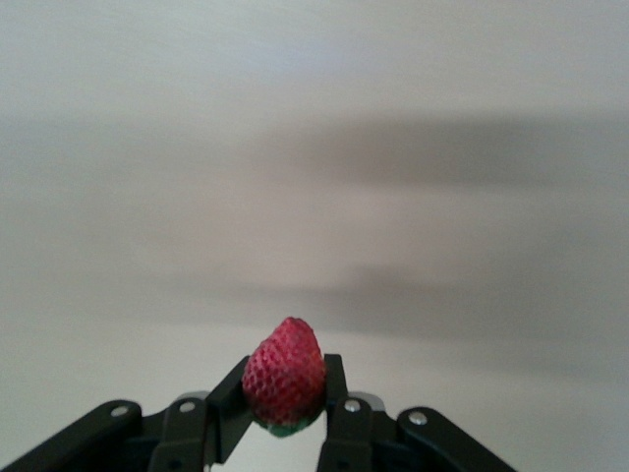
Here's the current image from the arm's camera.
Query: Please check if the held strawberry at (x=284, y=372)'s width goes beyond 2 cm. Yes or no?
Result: yes
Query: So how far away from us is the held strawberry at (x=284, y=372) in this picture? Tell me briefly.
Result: The estimated depth of the held strawberry at (x=284, y=372) from the camera is 123 mm.
